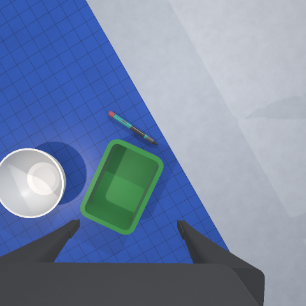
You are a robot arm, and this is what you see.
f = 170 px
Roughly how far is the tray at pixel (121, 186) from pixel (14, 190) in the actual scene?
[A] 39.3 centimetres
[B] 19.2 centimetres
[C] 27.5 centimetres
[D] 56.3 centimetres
[B]
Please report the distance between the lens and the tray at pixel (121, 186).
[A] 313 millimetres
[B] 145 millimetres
[A]
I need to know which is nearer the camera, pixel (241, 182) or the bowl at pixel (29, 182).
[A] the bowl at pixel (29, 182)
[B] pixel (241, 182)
[A]
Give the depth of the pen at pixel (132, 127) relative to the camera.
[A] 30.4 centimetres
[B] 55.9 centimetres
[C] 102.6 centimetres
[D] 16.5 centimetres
[A]
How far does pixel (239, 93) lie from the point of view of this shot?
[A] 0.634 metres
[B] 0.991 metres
[B]
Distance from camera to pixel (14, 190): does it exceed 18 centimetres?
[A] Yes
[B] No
[A]
